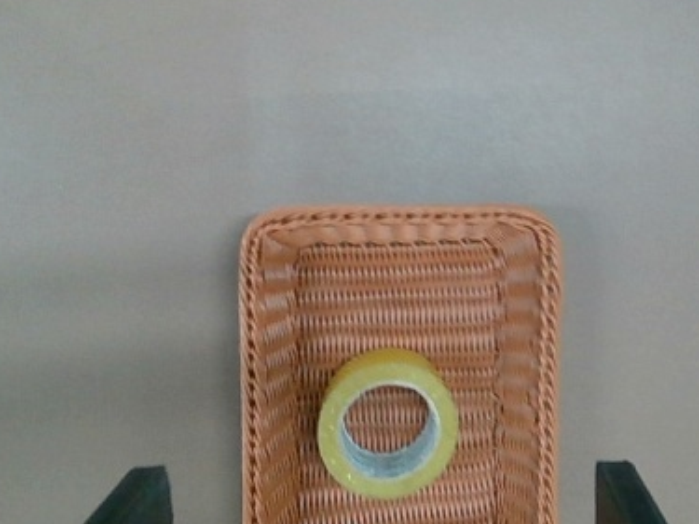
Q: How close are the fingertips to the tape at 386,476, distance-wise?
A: 43.9 cm
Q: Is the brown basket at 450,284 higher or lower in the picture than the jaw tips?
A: higher
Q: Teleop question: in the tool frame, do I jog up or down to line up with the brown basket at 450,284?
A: down
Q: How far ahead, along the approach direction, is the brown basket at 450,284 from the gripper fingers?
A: 43.9 cm
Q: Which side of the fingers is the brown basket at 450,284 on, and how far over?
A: right by 3.1 cm
